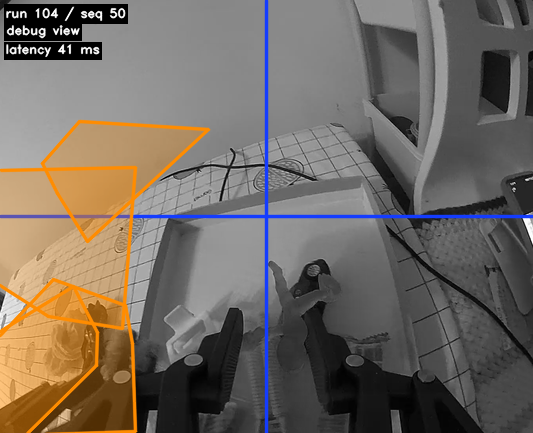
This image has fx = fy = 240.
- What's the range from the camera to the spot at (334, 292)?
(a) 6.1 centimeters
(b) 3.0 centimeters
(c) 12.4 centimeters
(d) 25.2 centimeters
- c
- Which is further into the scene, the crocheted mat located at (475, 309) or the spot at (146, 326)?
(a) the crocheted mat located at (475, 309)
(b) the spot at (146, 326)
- b
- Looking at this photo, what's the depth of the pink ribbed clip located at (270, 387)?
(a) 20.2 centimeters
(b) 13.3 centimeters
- b
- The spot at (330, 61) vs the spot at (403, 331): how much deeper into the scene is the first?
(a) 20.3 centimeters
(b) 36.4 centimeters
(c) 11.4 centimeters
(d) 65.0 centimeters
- a
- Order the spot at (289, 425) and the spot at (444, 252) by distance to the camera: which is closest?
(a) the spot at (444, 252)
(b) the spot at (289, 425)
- b
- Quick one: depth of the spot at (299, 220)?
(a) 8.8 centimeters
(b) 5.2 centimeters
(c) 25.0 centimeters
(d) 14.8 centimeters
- c
